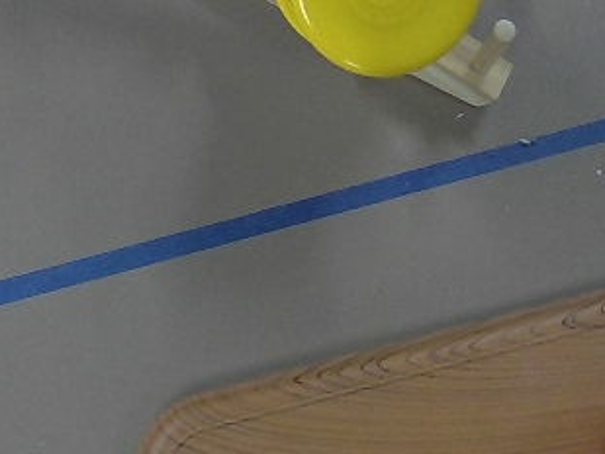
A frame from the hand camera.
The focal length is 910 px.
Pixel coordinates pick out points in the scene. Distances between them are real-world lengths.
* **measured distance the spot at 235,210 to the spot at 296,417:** 92 mm.
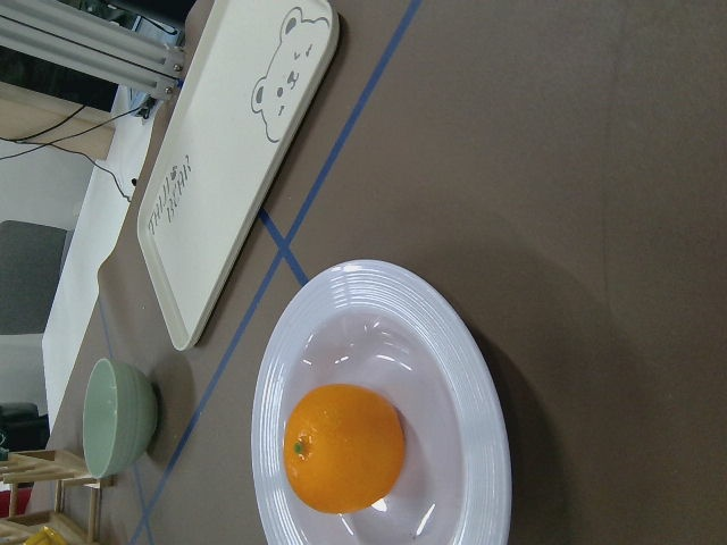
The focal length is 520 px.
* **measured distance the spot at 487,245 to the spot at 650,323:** 94 mm.
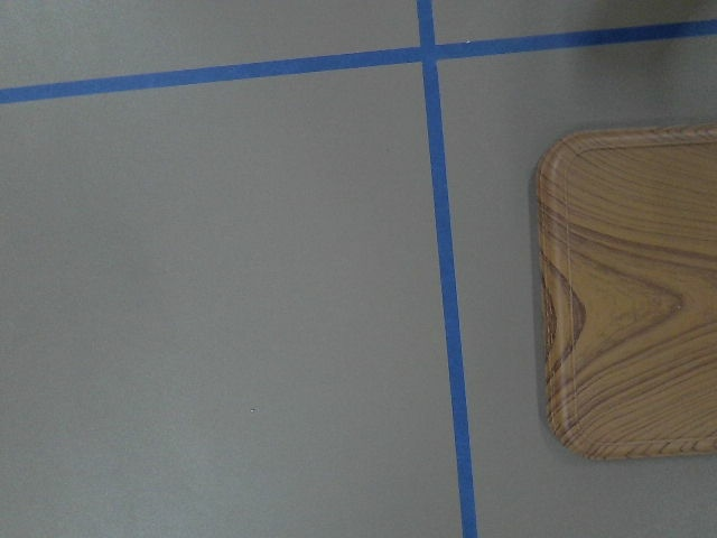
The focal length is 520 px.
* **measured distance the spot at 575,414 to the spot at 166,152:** 323 mm.
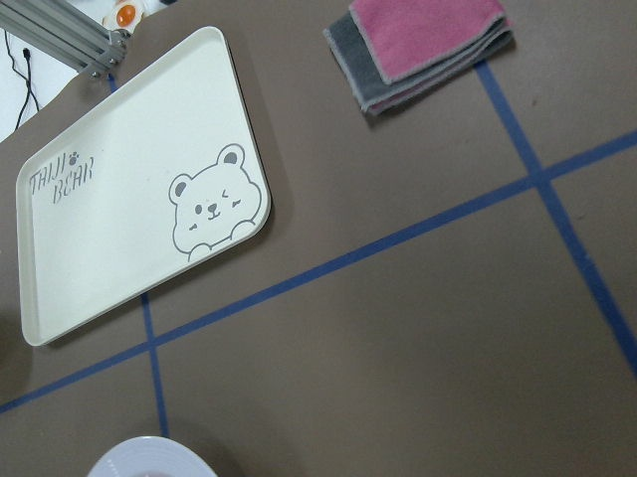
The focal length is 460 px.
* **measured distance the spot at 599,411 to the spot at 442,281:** 122 mm.
